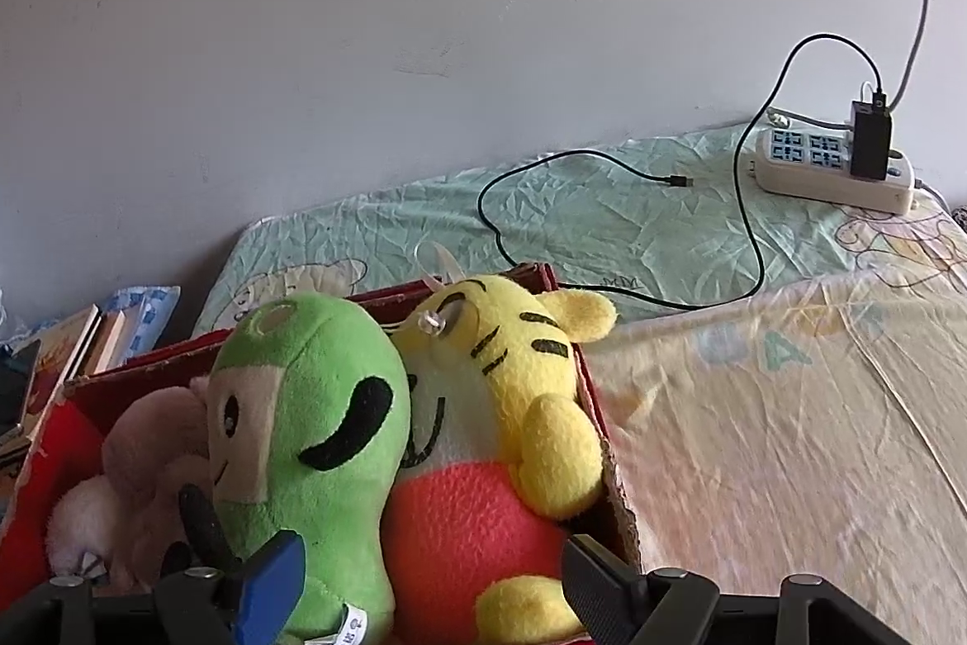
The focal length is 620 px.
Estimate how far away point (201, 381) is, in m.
0.28
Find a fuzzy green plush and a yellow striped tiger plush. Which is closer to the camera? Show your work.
Fuzzy green plush: pixel (310, 452), depth: about 19.0 cm
Yellow striped tiger plush: pixel (507, 435), depth: about 22.4 cm
Depths: 19.0 < 22.4
Closer to the camera: fuzzy green plush
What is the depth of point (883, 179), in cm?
43.7
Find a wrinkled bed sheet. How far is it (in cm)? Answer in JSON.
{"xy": [846, 435], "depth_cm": 32.6}
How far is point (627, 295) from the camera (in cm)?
45.2
